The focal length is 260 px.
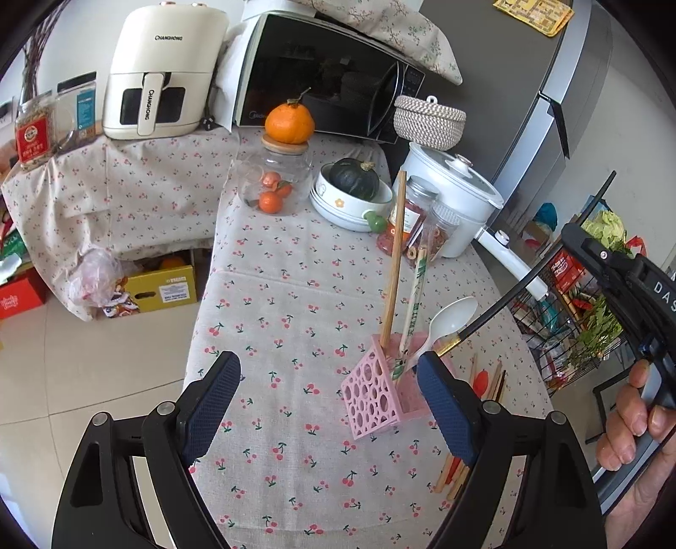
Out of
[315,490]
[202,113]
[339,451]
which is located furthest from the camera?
[202,113]

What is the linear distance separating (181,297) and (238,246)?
327 millimetres

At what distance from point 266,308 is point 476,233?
447 millimetres

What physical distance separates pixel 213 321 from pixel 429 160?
0.44 m

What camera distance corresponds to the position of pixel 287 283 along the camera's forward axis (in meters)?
0.35

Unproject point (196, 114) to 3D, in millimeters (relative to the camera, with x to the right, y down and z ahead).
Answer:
(-277, -352, 397)

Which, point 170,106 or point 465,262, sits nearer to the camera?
point 170,106

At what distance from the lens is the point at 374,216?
423 millimetres

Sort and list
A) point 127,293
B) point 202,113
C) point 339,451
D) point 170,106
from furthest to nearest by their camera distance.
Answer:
point 127,293 > point 202,113 > point 170,106 > point 339,451

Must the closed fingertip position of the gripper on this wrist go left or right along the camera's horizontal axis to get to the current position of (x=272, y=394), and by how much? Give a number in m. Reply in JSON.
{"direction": "left", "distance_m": 0.060}

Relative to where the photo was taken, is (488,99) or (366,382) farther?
(488,99)

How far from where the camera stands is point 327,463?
0.21m

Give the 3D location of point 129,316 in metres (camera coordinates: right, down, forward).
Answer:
(-0.521, 0.082, 0.520)

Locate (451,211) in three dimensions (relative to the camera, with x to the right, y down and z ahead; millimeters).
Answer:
(223, -135, 427)

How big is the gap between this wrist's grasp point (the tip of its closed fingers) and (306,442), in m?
0.15

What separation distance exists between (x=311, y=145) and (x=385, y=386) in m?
0.58

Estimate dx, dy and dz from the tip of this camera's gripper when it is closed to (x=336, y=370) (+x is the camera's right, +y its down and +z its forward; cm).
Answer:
(0.7, 6.4, 16.0)

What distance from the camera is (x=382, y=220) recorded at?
1.366 ft

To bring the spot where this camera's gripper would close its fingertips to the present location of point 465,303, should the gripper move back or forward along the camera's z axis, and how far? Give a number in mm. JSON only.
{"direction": "forward", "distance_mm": 77}

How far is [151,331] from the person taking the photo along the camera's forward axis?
1.724ft

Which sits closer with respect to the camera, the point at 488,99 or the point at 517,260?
the point at 517,260

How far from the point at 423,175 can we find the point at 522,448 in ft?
1.54

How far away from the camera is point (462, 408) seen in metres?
0.07

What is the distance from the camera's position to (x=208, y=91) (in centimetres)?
40.0

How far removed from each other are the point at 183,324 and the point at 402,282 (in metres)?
0.52

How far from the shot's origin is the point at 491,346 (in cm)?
39.7

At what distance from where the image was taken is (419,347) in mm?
232
